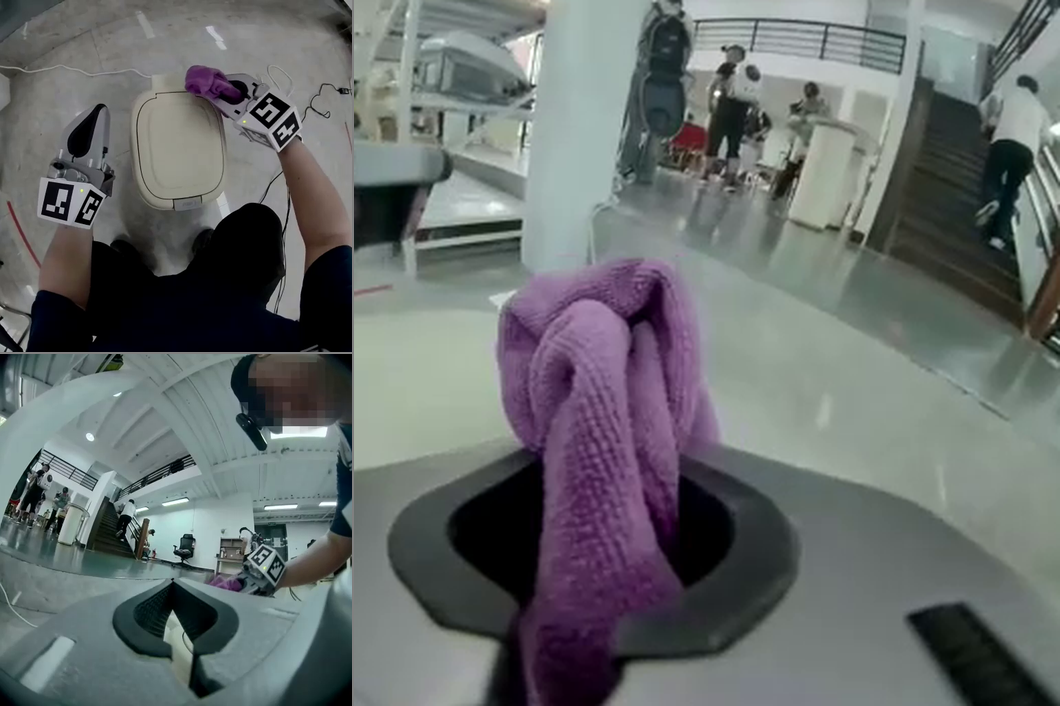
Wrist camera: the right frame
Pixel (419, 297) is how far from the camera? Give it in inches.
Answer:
About 25.7 in.
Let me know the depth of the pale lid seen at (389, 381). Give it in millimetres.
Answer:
The pale lid seen at (389, 381) sits about 448 mm away.
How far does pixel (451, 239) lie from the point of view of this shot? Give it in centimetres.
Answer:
It's about 77.1 cm away.
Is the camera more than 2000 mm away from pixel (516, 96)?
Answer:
No.
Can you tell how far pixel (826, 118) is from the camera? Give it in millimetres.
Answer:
Close to 1709 mm.
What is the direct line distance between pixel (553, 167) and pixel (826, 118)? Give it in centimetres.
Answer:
About 187.8 cm apart.
